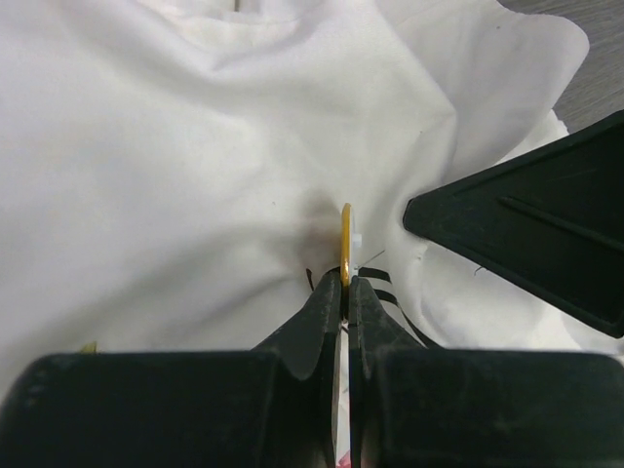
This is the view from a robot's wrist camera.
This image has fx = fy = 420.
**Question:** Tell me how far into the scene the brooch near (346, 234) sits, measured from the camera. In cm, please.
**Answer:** It's about 15cm away.

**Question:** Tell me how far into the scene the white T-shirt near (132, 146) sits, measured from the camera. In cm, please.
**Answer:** It's about 14cm away.

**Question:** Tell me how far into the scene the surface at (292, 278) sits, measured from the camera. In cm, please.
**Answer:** It's about 16cm away.

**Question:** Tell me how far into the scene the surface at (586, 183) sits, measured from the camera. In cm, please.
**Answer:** It's about 12cm away.

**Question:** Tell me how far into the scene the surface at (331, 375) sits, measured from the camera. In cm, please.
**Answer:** It's about 8cm away.

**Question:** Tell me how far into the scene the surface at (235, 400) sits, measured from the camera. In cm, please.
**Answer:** It's about 3cm away.

